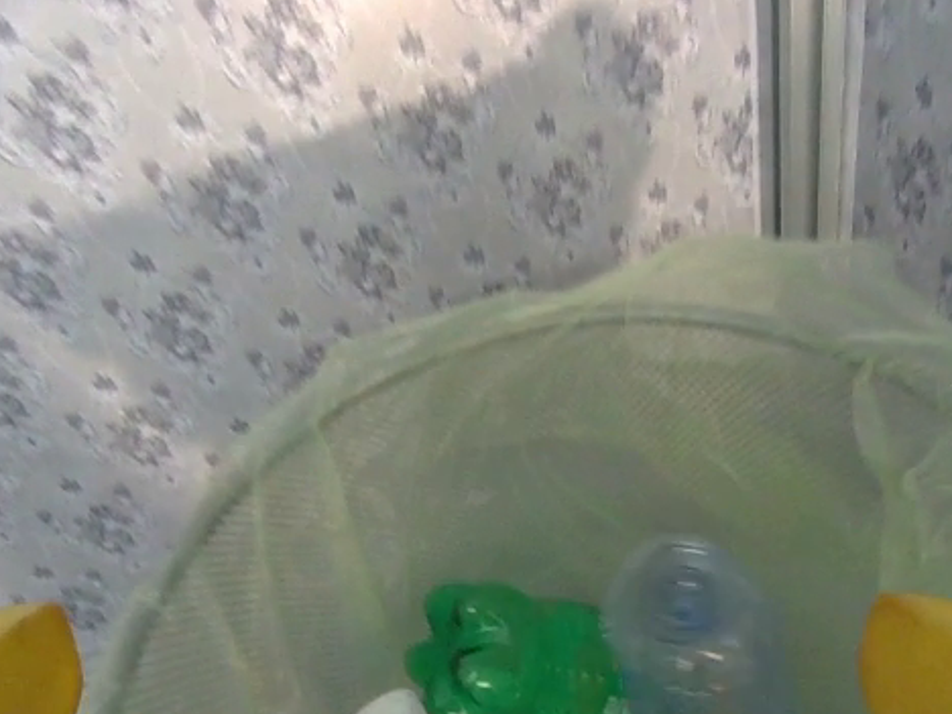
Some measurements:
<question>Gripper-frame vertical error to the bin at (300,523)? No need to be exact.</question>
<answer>Down: 105 mm.</answer>
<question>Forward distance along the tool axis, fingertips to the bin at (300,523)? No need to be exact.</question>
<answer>Around 155 mm.</answer>
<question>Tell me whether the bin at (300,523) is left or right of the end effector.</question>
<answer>Left.</answer>
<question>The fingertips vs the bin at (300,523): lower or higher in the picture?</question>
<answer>Lower.</answer>
